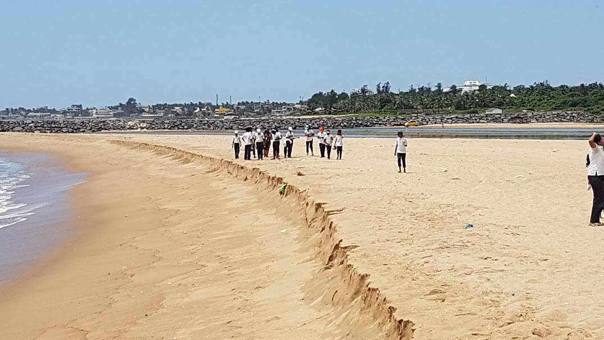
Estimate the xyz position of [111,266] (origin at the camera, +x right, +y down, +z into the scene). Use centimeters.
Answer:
(-320, 161, 1290)

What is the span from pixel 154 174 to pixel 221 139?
2745 cm

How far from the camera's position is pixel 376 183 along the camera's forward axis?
61.0ft

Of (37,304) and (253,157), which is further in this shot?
(253,157)

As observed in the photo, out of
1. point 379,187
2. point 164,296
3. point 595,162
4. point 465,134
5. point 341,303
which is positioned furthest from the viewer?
point 465,134

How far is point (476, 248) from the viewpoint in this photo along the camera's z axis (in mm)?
9693

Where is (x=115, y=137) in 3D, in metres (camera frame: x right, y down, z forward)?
(-18.68, -3.30, 76.82)

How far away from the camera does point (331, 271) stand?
9.60 meters

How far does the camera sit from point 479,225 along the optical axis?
11.7 meters

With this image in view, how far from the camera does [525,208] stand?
1391 cm

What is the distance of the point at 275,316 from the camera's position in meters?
8.62

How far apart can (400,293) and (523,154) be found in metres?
26.6

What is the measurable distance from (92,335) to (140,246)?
5.80m

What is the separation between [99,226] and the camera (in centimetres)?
1777

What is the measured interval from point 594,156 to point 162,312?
7565 millimetres

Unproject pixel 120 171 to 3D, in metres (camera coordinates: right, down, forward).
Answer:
(-8.13, 0.08, 34.38)

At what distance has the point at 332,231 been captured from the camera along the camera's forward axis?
11415 mm

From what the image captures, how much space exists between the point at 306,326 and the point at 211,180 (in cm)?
1793

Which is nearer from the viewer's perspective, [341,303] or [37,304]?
[341,303]

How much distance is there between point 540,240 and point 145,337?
5436 mm

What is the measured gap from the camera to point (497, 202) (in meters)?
14.9

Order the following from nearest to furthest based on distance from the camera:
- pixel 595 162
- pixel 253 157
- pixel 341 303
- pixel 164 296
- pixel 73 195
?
pixel 341 303
pixel 164 296
pixel 595 162
pixel 73 195
pixel 253 157

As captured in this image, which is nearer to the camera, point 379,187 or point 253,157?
point 379,187
